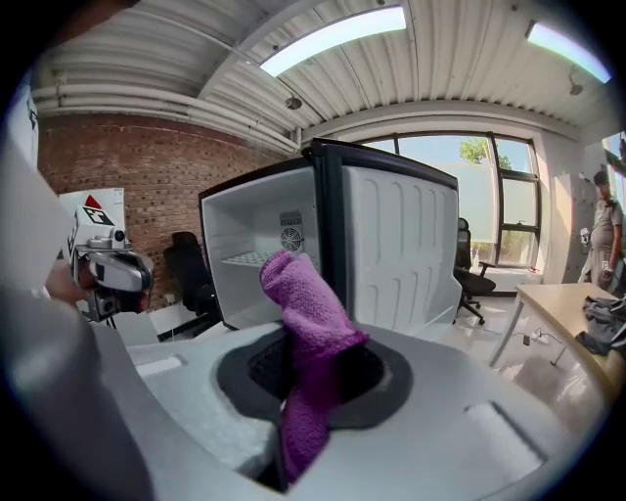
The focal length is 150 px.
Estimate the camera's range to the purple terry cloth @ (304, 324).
~81 mm

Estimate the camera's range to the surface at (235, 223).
~453 mm

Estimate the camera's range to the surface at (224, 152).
~1548 mm

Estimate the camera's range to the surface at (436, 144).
~1581 mm

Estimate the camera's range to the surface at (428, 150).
~1669 mm

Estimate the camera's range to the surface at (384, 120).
~1634 mm

